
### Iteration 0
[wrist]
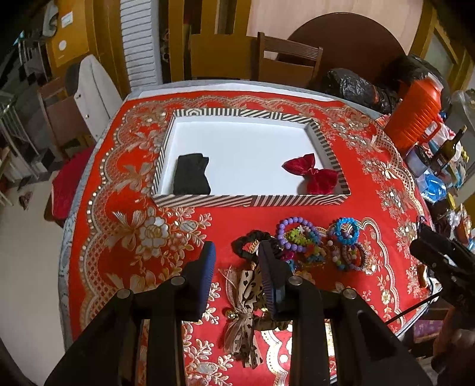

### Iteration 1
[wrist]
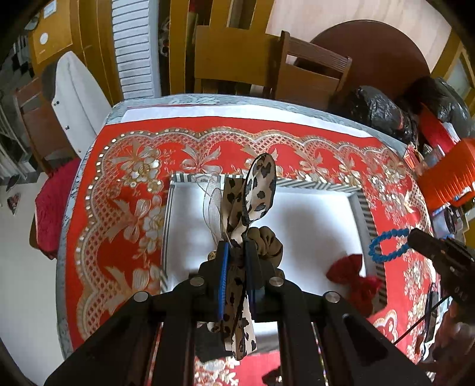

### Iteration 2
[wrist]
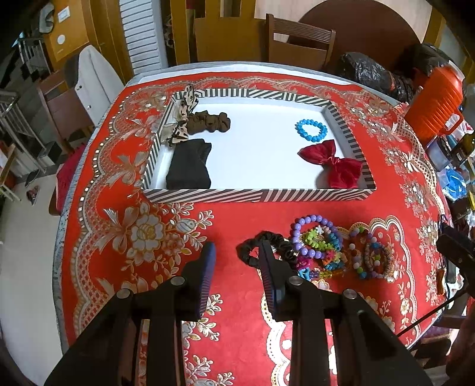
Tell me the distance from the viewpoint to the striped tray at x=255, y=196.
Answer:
22.2 cm.
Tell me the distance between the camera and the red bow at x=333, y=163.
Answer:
25.3 cm.
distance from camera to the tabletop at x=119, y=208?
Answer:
22.4 cm.
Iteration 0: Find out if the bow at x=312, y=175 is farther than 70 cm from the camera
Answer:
Nope.
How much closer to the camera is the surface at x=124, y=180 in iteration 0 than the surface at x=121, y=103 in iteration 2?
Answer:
6.2 cm.
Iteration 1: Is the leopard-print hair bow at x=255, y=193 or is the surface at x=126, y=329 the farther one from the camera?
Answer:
The leopard-print hair bow at x=255, y=193.
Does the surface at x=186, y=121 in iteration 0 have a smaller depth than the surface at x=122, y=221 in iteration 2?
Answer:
Nope.
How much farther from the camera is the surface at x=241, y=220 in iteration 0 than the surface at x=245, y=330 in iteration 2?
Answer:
11.1 cm.
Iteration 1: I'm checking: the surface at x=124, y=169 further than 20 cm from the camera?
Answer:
Yep.
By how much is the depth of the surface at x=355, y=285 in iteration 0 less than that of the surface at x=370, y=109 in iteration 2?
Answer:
17.7 cm.
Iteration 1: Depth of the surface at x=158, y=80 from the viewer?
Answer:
81.7 cm.
